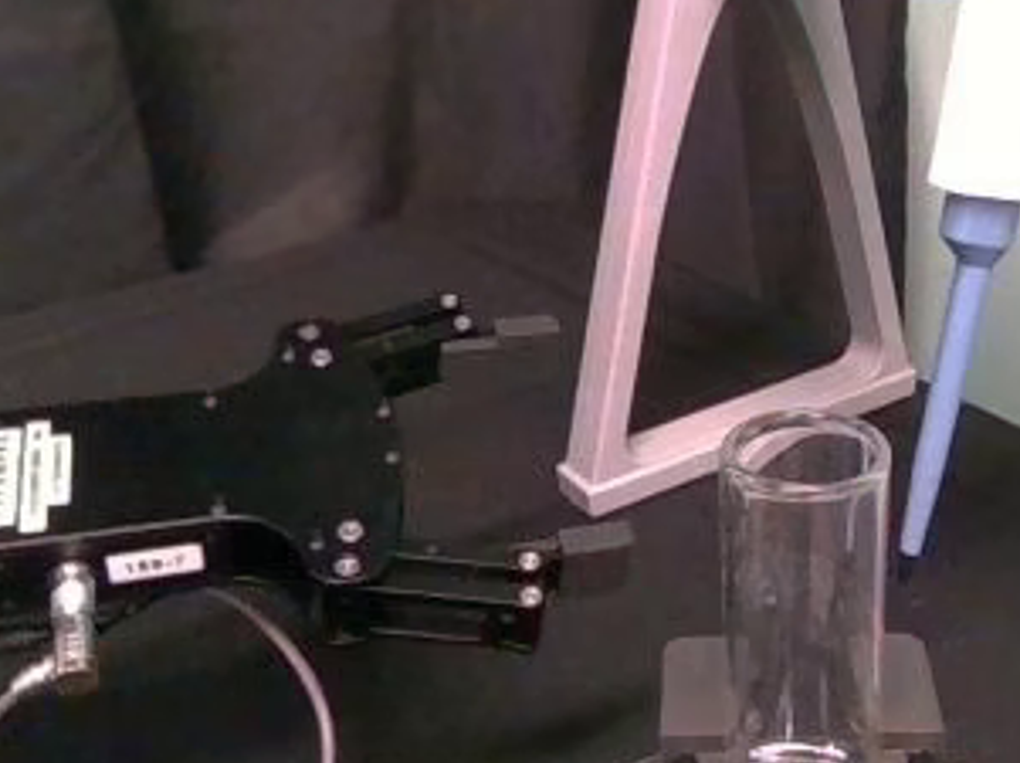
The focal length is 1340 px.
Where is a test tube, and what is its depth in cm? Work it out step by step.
Position in the image: (787, 456)
Endpoints: (733, 681), (875, 681)
Apparent size = 875 − 733 = 142 px
Physical size ≈ 1.5 cm
Depth = focal length × physical size / apparent size = 1340 × 1.5 / 142 = 14.2 cm
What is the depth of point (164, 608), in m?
0.45
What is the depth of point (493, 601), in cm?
32.0
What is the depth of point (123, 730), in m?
0.40
